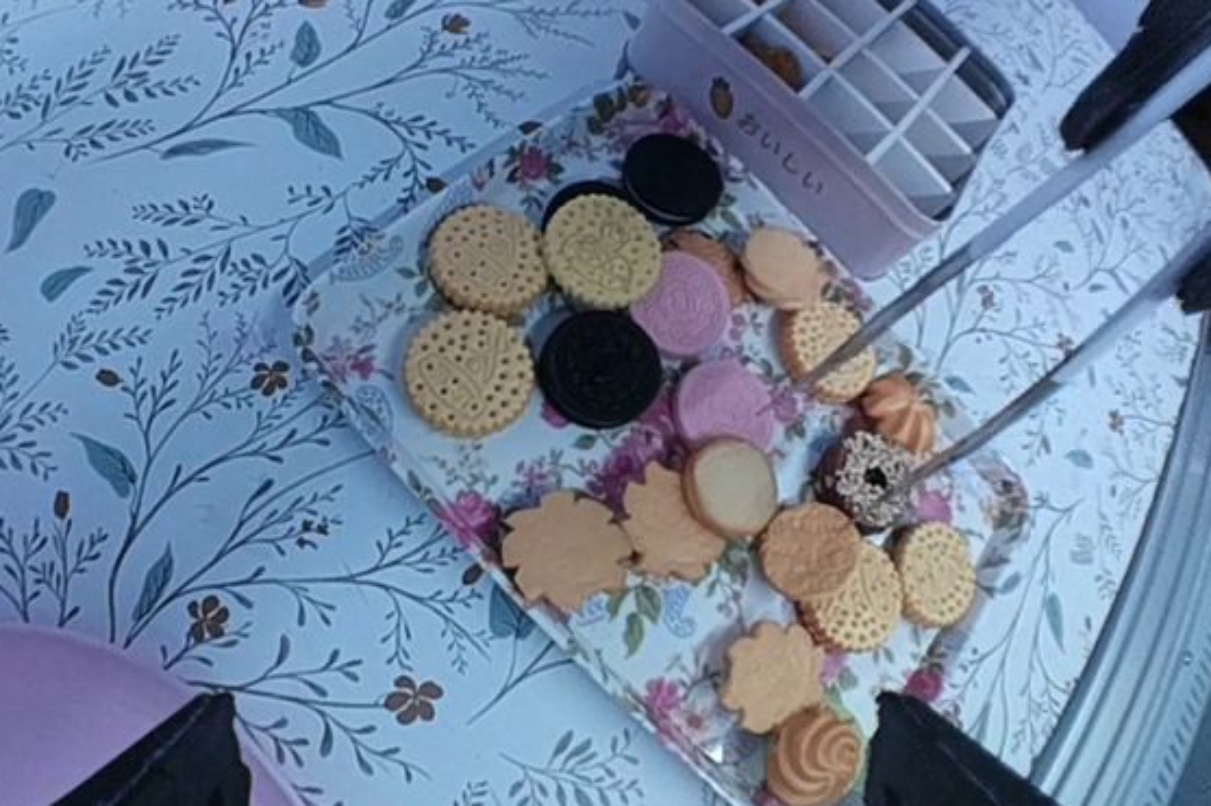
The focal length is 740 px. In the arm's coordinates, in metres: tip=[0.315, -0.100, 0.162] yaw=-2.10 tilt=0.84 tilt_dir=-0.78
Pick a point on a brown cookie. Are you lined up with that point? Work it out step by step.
Brown cookie: at (566, 548)
Where the gripper would land if it went straight down: (436, 681)
Error right in the picture ~ 0.041 m
Error up in the picture ~ 0.046 m
Picture right, in the arm's axes = (cos(yaw), sin(yaw)) = (cos(-2.10), sin(-2.10)) = (-0.505, -0.863)
Picture up, in the arm's axes = (-sin(yaw), cos(yaw)) = (0.863, -0.505)
Move = error right * picture right + error up * picture up = 0.041 * (-0.505, -0.863) + 0.046 * (0.863, -0.505) = (0.019, -0.059) m
Target = tip + move = (0.315, -0.100) + (0.019, -0.059) = (0.334, -0.159) m
Length of the move = sqrt(0.019**2 + (-0.059)**2) = 0.062 m
Lined up (within 0.02 m)? 0.062 >= 0.02, so no
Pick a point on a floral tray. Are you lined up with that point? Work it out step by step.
Floral tray: at (653, 641)
Where the gripper would land if it went straight down: (436, 681)
Error right in the picture ~ 0.079 m
Error up in the picture ~ 0.014 m
Picture right, in the arm's axes = (cos(yaw), sin(yaw)) = (cos(-2.10), sin(-2.10)) = (-0.505, -0.863)
Picture up, in the arm's axes = (-sin(yaw), cos(yaw)) = (0.863, -0.505)
Move = error right * picture right + error up * picture up = 0.079 * (-0.505, -0.863) + 0.014 * (0.863, -0.505) = (-0.028, -0.075) m
Target = tip + move = (0.315, -0.100) + (-0.028, -0.075) = (0.287, -0.175) m
Length of the move = sqrt((-0.028)**2 + (-0.075)**2) = 0.080 m
Lined up (within 0.02 m)? 0.080 >= 0.02, so no
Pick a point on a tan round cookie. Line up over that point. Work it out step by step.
Tan round cookie: at (468, 368)
Where the gripper would land if it went straight down: (436, 681)
Error right in the picture ~ 0.007 m
Error up in the picture ~ 0.111 m
Picture right, in the arm's axes = (cos(yaw), sin(yaw)) = (cos(-2.10), sin(-2.10)) = (-0.505, -0.863)
Picture up, in the arm's axes = (-sin(yaw), cos(yaw)) = (0.863, -0.505)
Move = error right * picture right + error up * picture up = 0.007 * (-0.505, -0.863) + 0.111 * (0.863, -0.505) = (0.092, -0.062) m
Target = tip + move = (0.315, -0.100) + (0.092, -0.062) = (0.407, -0.162) m
Length of the move = sqrt(0.092**2 + (-0.062)**2) = 0.111 m
Lined up before moving (within 0.02 m)? 0.111 >= 0.02, so no
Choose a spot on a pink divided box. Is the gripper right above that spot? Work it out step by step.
Pink divided box: at (870, 150)
Where the gripper would land if it went straight down: (436, 681)
Error right in the picture ~ 0.183 m
Error up in the picture ~ 0.222 m
Picture right, in the arm's axes = (cos(yaw), sin(yaw)) = (cos(-2.10), sin(-2.10)) = (-0.505, -0.863)
Picture up, in the arm's axes = (-sin(yaw), cos(yaw)) = (0.863, -0.505)
Move = error right * picture right + error up * picture up = 0.183 * (-0.505, -0.863) + 0.222 * (0.863, -0.505) = (0.099, -0.270) m
Target = tip + move = (0.315, -0.100) + (0.099, -0.270) = (0.414, -0.370) m
Length of the move = sqrt(0.099**2 + (-0.270)**2) = 0.288 m
Lined up (within 0.02 m)? 0.288 >= 0.02, so no
